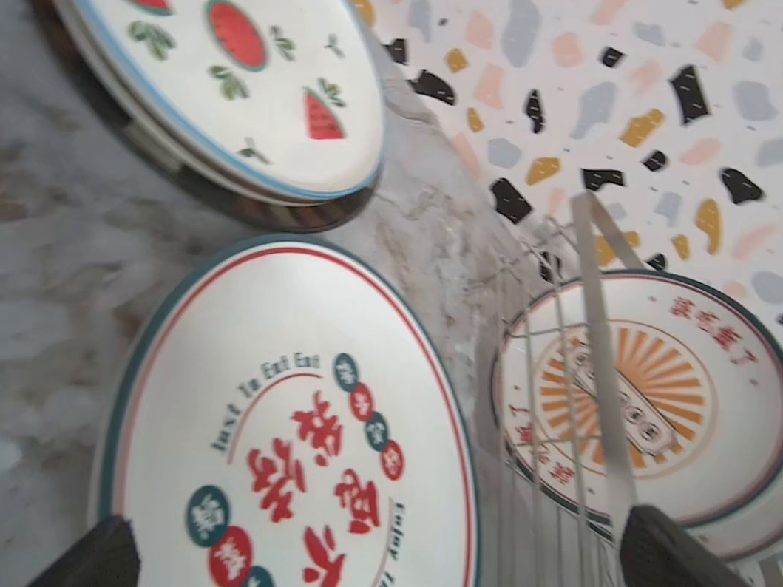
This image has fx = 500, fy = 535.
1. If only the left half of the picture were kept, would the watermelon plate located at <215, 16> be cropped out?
no
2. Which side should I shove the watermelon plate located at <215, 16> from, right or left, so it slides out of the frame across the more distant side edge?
left
